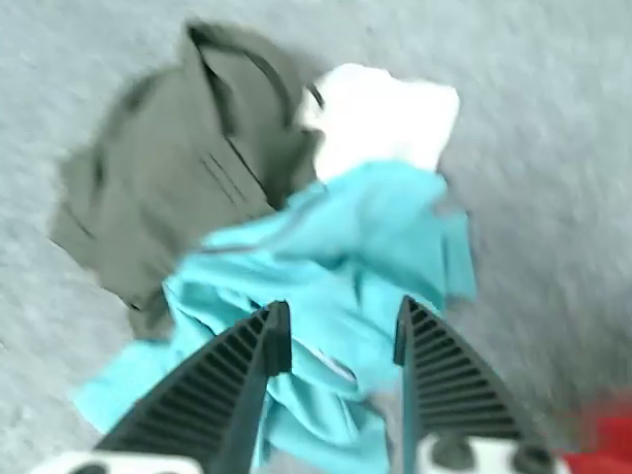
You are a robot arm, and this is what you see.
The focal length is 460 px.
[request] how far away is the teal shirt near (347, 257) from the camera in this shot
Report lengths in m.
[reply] About 0.283 m
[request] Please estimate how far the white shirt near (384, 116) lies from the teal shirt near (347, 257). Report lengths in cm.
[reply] About 9.7 cm
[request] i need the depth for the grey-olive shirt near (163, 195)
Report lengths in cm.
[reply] About 25.7 cm
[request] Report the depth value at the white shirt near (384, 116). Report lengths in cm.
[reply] About 30.5 cm
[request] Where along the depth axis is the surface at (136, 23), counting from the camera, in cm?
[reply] About 34.2 cm
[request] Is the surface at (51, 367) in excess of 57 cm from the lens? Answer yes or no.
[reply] No
